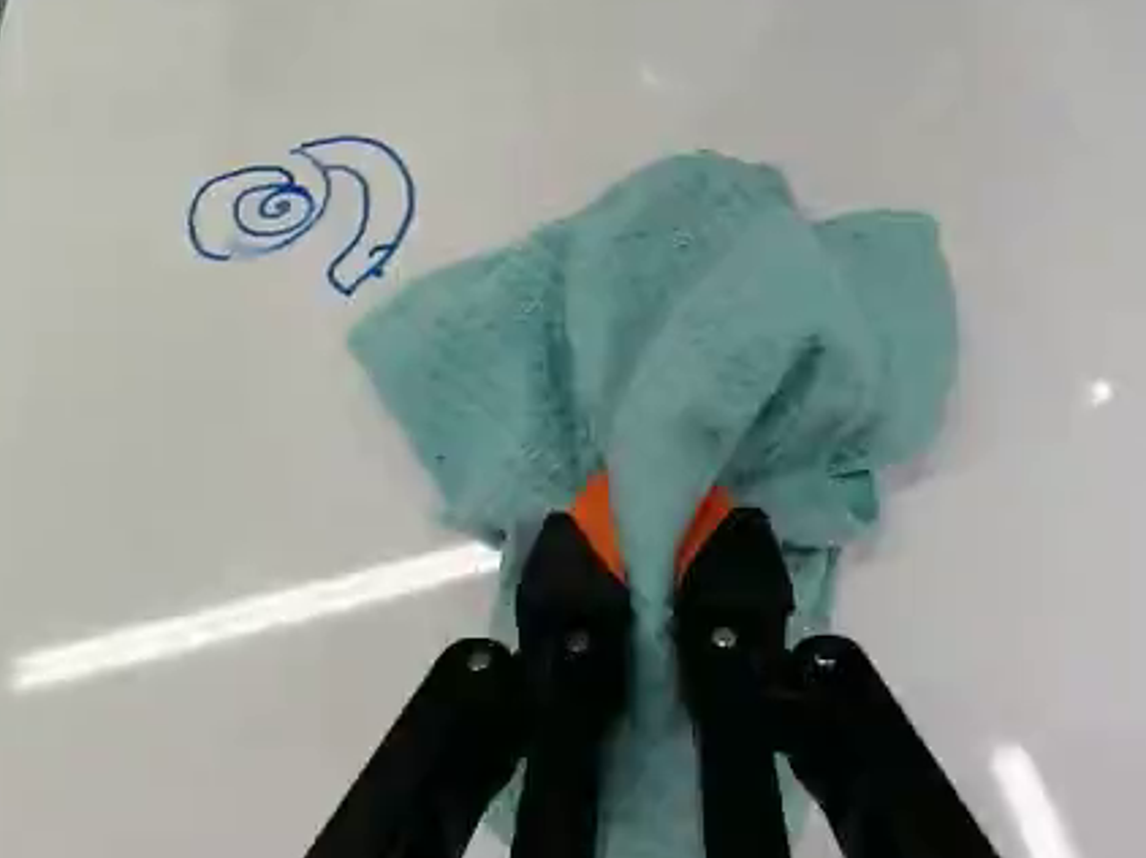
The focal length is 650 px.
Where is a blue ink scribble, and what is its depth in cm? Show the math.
Pixel: (278, 207)
Edge pixels: (209, 178), (409, 229)
Size in pixels = √((409 - 209)² + (229 - 178)²) = 206 px
Actual size ≈ 8.6 cm
Distance = focal length · actual size / size in pixels = 650 · 8.6 / 206 = 27.1 cm
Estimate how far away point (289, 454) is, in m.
0.214
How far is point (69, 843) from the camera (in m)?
0.166
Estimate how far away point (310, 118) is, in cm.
27.5
